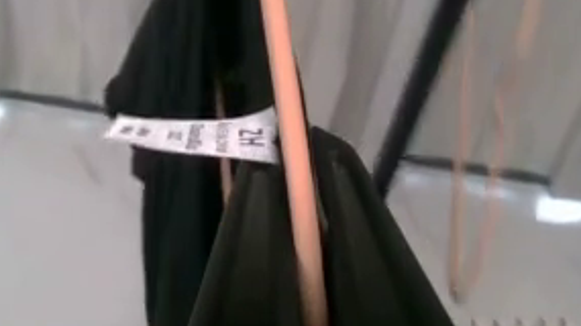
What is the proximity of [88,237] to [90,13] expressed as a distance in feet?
1.61

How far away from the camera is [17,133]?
59.36 inches

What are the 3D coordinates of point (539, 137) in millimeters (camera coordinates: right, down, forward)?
(571, -59, 1574)

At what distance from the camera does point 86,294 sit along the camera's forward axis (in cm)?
127.2

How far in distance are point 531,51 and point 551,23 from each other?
0.241 ft

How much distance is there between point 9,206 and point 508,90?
1113 millimetres

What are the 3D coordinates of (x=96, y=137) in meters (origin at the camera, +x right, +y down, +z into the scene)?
(-0.458, -0.060, 1.528)

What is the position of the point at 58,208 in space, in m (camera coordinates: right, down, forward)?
(-0.503, 0.099, 1.392)

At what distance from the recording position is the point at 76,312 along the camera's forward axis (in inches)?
49.00

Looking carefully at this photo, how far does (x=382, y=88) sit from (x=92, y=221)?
26.65 inches

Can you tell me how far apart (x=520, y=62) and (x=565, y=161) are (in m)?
0.30

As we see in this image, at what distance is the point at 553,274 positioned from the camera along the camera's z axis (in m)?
1.52

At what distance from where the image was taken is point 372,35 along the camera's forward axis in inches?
54.46

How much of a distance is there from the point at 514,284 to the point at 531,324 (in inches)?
25.87

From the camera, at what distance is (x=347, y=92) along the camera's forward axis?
4.844 feet

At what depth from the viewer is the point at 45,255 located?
1.32 metres

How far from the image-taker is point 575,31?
136.2 cm

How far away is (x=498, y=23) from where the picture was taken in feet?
4.44
